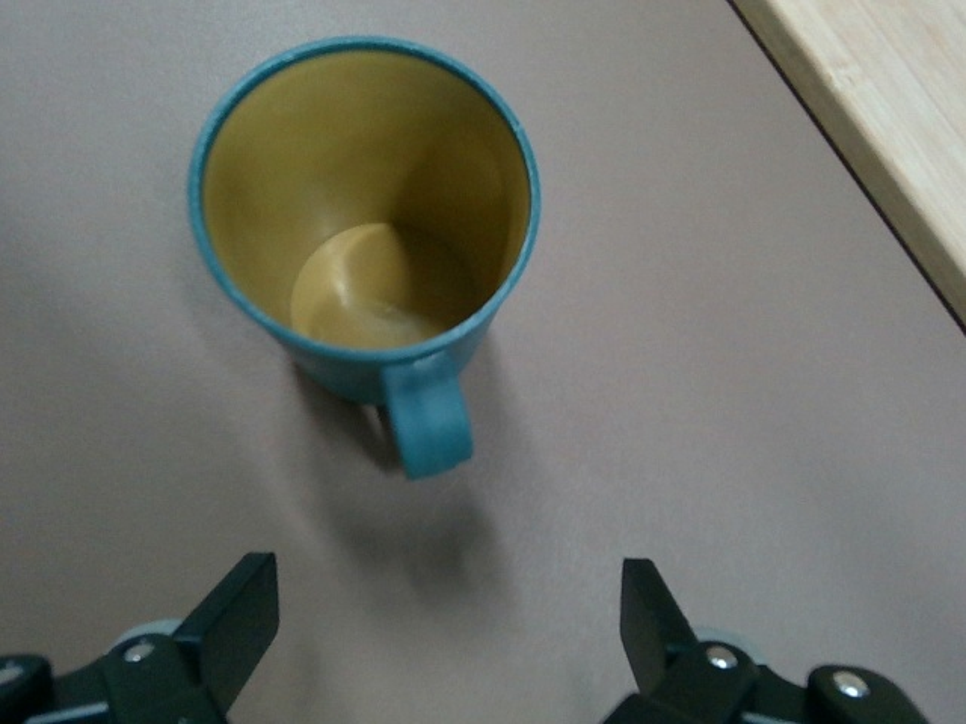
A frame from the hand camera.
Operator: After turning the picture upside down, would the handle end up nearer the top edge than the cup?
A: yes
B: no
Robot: A
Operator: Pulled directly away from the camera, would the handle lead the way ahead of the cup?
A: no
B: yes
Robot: A
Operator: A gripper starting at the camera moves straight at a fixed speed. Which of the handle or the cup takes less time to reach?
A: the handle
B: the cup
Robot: A
